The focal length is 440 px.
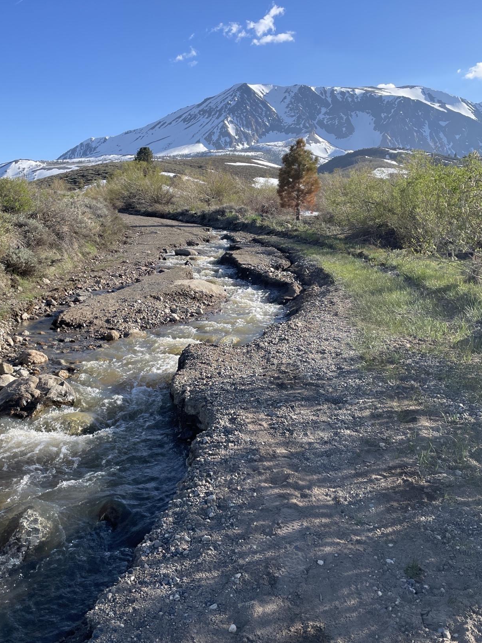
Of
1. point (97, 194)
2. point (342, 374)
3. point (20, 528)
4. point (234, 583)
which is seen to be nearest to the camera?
point (234, 583)

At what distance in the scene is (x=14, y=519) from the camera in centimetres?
498

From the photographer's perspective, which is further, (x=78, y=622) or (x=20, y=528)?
(x=20, y=528)

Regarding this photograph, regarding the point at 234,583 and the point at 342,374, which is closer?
the point at 234,583

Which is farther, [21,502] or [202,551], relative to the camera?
[21,502]

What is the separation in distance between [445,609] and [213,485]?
2.41 meters

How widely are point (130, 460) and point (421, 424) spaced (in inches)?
158

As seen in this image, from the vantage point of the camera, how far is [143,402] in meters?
7.92

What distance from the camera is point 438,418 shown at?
591cm

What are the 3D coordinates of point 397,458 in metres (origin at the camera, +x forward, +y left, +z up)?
(5.16, -1.80, -1.58)

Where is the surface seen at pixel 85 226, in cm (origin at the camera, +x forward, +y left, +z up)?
(2167, 773, 470)

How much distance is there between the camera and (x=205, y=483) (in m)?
4.92

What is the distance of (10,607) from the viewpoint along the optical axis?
13.1 feet

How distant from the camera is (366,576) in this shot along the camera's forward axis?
3672mm

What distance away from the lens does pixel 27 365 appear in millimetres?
8970

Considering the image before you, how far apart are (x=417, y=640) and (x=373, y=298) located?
9.90 m

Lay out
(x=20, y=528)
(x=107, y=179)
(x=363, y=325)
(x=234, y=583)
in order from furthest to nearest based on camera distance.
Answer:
(x=107, y=179) > (x=363, y=325) > (x=20, y=528) > (x=234, y=583)

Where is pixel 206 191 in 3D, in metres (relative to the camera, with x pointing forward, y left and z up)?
(52.96, 4.15, 15.53)

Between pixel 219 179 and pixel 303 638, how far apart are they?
5247 cm

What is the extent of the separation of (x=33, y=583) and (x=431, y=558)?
12.3ft

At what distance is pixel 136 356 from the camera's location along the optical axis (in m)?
9.87

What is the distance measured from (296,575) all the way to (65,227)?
18.3m

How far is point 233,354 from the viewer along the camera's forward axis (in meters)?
9.03
